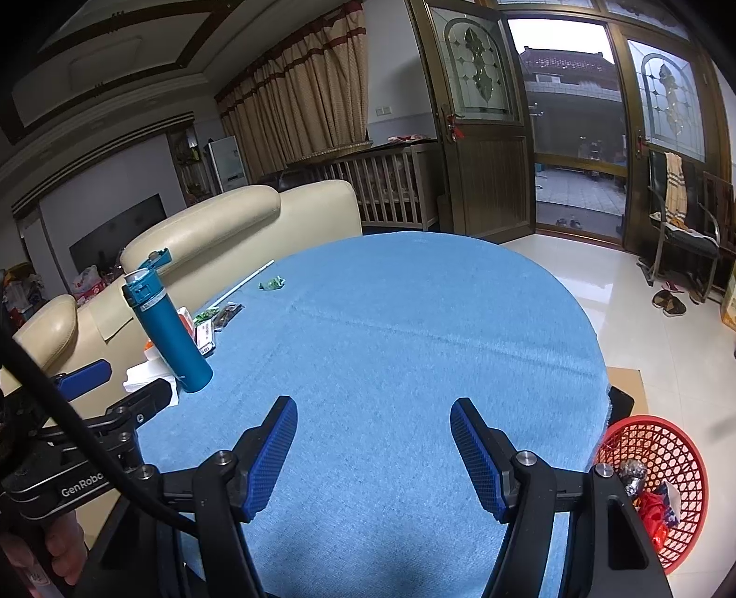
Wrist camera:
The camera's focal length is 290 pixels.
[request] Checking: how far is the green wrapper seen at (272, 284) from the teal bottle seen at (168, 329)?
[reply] 13.6 inches
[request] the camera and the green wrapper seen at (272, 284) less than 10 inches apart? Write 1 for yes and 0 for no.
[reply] 0
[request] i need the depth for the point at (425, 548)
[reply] 6.6 inches
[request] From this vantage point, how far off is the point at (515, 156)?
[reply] 72.8 inches
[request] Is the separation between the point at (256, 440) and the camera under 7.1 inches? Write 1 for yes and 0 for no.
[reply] 1
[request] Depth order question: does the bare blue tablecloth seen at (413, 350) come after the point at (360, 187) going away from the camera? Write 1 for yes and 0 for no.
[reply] 0
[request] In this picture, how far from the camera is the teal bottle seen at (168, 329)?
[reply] 14.0 inches
